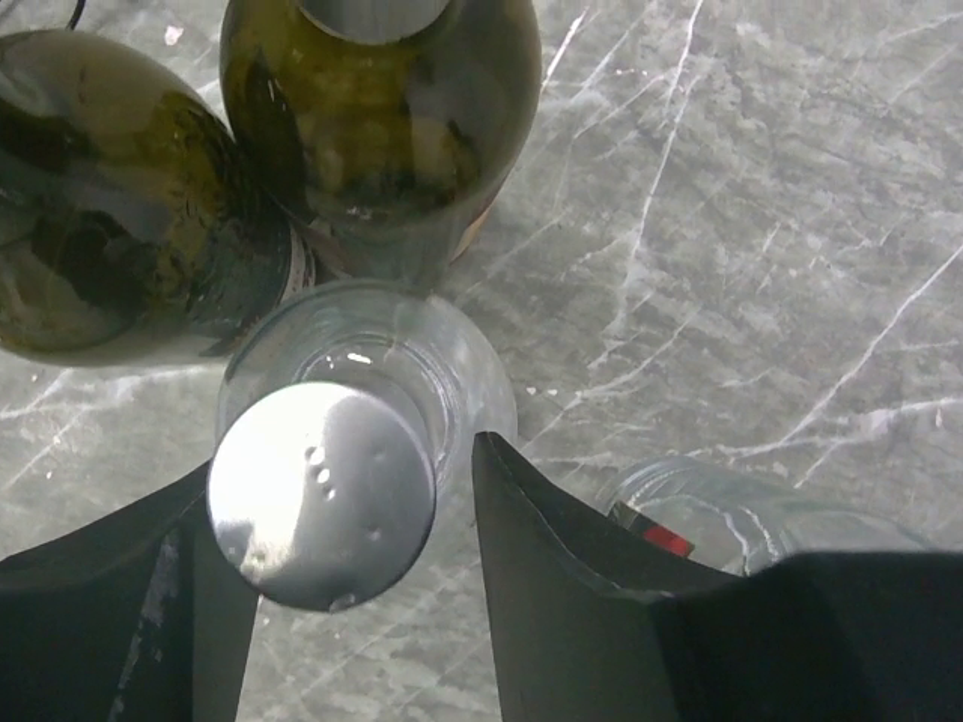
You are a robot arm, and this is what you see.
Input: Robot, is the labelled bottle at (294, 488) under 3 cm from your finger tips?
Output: no
